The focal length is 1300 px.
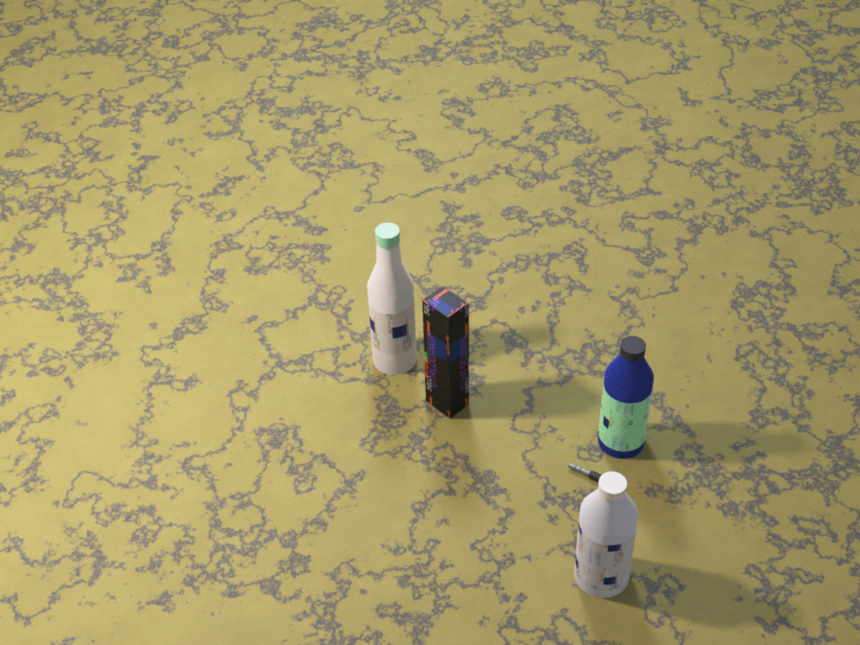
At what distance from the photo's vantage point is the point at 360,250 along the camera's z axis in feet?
6.363

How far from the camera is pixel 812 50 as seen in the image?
2.292 metres

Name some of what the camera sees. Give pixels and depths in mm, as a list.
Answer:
- bottle (626, 400): 1569 mm

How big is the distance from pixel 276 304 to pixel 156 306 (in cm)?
17.3

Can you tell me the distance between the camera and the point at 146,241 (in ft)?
6.443

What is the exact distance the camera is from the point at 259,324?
183.2 centimetres

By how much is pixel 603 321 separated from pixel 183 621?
711 millimetres

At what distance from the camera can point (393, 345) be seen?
1718mm

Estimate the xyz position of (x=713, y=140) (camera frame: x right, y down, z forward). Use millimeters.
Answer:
(461, -295, 2112)

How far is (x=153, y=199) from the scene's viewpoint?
2036mm

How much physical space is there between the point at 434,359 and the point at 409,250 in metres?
0.332

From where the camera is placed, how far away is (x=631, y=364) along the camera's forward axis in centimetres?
154.6

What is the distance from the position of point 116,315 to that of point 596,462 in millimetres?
715

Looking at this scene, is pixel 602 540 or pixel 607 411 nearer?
pixel 602 540

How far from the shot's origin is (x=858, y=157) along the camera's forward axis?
2073 mm

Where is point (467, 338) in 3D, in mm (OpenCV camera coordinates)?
(47, 20, 1626)

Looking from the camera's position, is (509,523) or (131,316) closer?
(509,523)

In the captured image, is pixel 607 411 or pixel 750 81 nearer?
pixel 607 411
